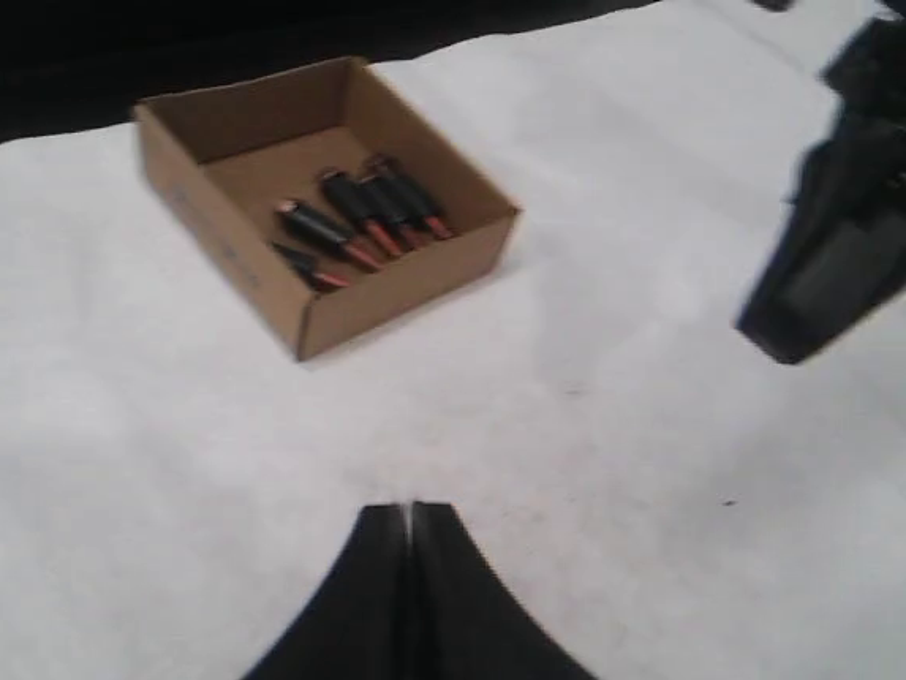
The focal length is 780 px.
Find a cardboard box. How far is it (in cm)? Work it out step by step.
Location: (236, 149)
Endpoints: (236, 85), (423, 302)
Apparent size = √((423 − 236)² + (302 − 85)²) = 286 px
Actual size ≈ 16.0 cm
Distance from the camera = focal length × actual size / apparent size = 780 × 16.0 / 286 = 43.6 cm
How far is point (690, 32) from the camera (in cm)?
71.9
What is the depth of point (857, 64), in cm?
27.1
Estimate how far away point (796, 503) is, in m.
0.407
